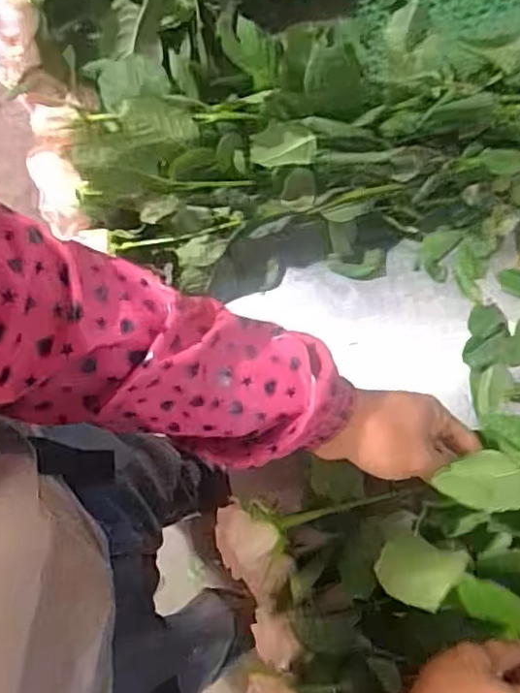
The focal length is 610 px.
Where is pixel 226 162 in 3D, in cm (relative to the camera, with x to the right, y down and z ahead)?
(-2.3, -15.4, 53.6)

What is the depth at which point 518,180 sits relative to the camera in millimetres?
522

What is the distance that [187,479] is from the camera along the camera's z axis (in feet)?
3.709

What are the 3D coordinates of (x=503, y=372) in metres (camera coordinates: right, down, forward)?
(0.214, 0.024, 0.506)

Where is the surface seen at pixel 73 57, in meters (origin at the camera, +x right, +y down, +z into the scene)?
(-0.155, -0.247, 0.566)

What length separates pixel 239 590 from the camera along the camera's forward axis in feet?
3.857

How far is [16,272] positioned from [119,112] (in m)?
0.236

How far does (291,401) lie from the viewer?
0.378 m

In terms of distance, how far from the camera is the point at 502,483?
397 mm

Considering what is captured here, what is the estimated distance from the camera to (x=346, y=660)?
429 mm

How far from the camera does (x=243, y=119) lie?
0.530m

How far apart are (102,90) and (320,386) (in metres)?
0.360

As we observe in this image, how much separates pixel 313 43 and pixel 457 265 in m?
0.224

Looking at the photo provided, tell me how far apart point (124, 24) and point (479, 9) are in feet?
1.194

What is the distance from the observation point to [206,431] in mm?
387

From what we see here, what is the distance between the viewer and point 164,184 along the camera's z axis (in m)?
0.535

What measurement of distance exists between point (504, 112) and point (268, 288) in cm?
25.8

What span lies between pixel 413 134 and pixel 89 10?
1.005 feet
